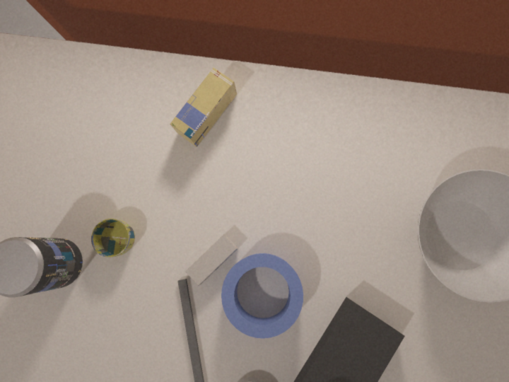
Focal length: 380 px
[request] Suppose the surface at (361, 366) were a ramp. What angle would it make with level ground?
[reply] ~0 degrees
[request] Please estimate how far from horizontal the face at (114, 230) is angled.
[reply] ~0 degrees
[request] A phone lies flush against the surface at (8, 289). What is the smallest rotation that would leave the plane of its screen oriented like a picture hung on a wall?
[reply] ~90 degrees
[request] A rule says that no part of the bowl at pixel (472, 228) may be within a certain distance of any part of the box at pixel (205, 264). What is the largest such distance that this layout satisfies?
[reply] ~0.245 m
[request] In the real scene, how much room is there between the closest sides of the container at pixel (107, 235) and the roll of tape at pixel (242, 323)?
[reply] ~0.150 m
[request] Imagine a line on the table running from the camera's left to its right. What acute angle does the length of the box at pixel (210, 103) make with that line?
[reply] ~54 degrees
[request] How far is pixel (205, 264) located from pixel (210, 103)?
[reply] ~0.233 m
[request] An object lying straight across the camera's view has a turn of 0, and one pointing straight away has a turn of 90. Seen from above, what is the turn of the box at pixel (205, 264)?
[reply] ~44 degrees
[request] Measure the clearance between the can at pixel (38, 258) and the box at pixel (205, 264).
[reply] ~0.160 m
